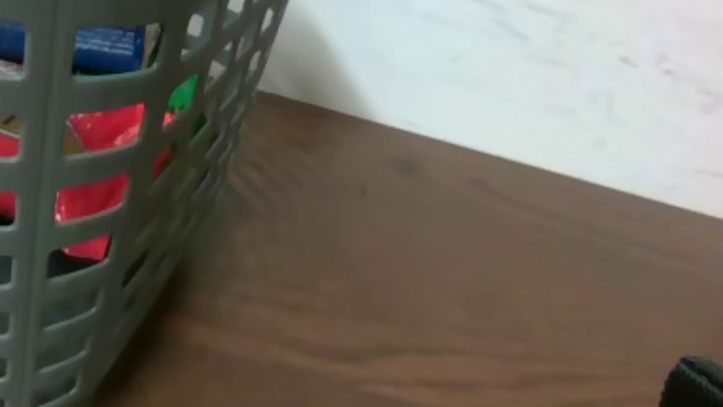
From this vantage point, how far off is the spot at (638, 220)? No need to be exact.
62 cm
the depth at the white wall at (636, 21)? No need to be exact.
58 cm
Camera distance of the spot at (699, 188)? No need to be exact.
67 cm
I want to know how far the spot at (307, 38) is from the camera. No need to be exact.
58 cm
Does the spot at (404, 406) lie beyond 25 cm of the camera? (yes/no)
yes
distance from camera to the spot at (269, 235)? No need to be exact.
42 cm
Tell me the distance from the viewpoint to the spot at (464, 286). No need to be exact.
44 cm
For this image, determine the depth of the spot at (574, 48). No need to be exact.
59 cm
